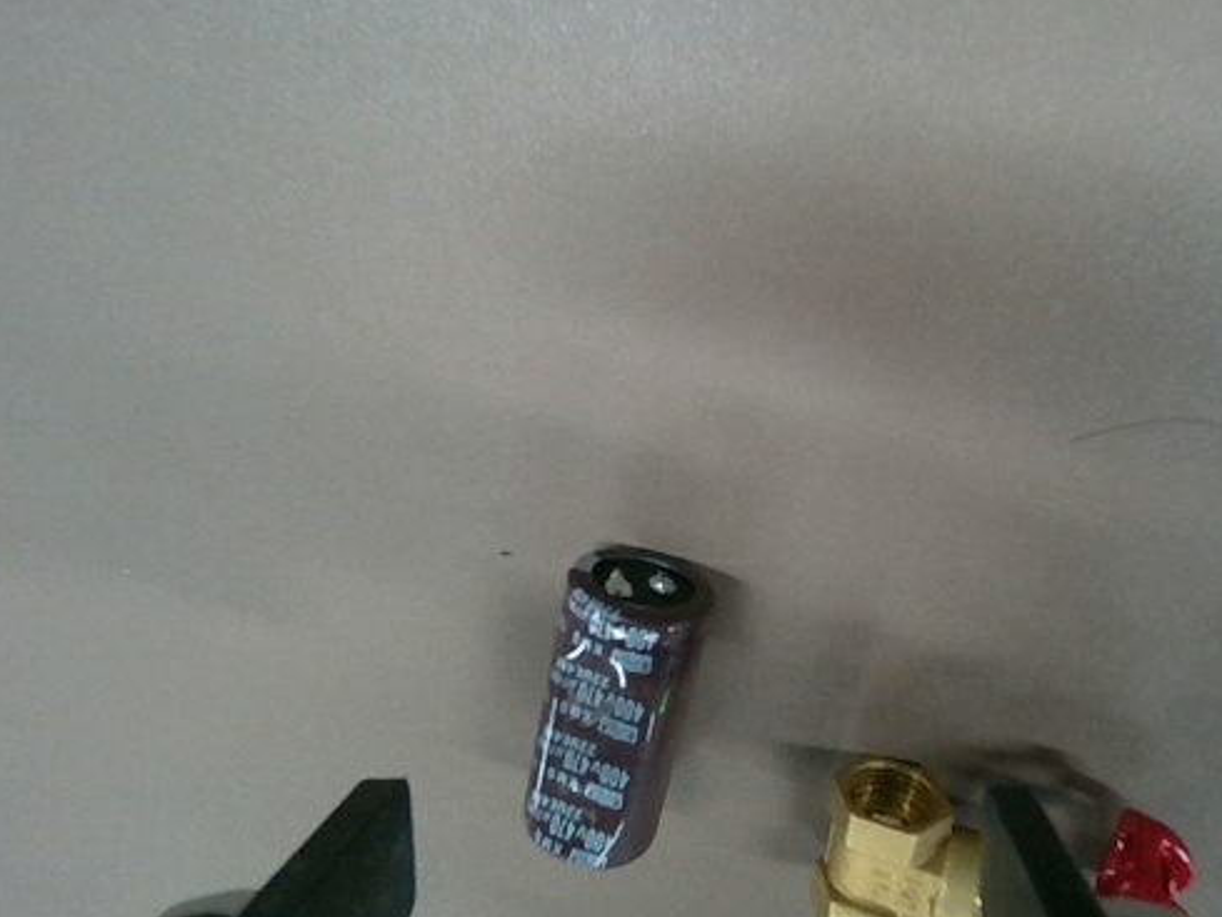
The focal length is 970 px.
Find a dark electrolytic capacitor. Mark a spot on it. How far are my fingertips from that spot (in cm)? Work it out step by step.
Where the fingertips would meet: at (696, 836), depth ≈ 16.4 cm
Dark electrolytic capacitor: at (635, 608), depth ≈ 18.4 cm
Forward = object depth - fingertip depth = 18.4 - 16.4 = 2.0 cm
Right of the fingertips ≈ -1.3 cm
Down from the fingertips ≈ -3.6 cm
Total distance = √(forward² + right² + down²) = √(2.0² + (-1.3)² + (-3.6)²) = 4.3 cm
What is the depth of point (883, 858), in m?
0.202
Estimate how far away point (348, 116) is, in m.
0.183
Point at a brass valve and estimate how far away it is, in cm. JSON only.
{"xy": [903, 870], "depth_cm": 20.2}
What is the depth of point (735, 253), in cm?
18.7
